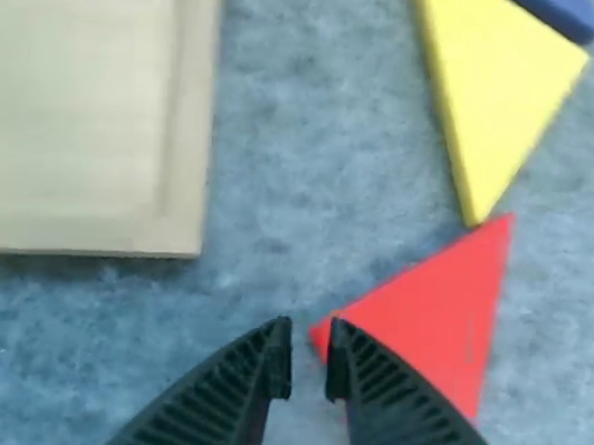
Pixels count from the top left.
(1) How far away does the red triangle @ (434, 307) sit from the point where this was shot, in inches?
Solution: 5.3 inches
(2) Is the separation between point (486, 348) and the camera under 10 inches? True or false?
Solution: True
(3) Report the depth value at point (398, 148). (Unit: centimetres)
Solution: 15.1 centimetres
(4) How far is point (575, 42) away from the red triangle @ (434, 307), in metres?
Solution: 0.101 metres
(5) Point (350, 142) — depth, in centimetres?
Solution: 15.1 centimetres
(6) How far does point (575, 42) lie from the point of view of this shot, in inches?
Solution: 6.4 inches
